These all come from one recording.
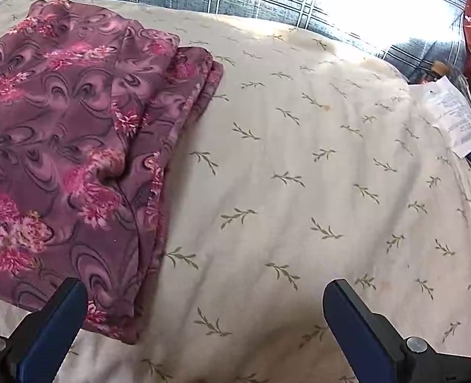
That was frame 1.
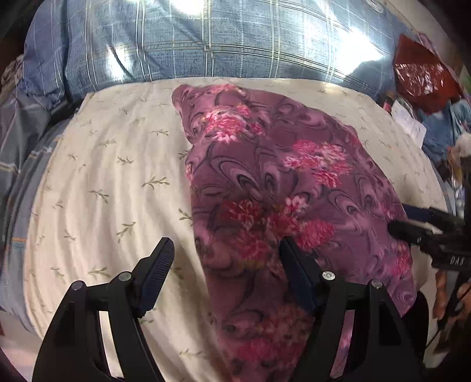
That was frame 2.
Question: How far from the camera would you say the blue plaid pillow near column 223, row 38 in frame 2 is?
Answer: 10.9in.

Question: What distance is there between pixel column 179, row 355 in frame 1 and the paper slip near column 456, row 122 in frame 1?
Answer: Around 18.2in, point to point.

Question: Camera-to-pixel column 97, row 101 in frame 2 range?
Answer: Maybe 9.5in.

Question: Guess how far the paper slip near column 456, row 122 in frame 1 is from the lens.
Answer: It's about 14.4in away.

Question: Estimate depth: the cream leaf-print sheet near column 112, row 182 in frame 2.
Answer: 6.1in or so.

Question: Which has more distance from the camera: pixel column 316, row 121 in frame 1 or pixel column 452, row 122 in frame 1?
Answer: It's pixel column 452, row 122 in frame 1.

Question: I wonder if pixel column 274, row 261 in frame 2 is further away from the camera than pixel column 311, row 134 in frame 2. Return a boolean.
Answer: false

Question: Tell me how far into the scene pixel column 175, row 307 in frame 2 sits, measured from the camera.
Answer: Around 4.1in.

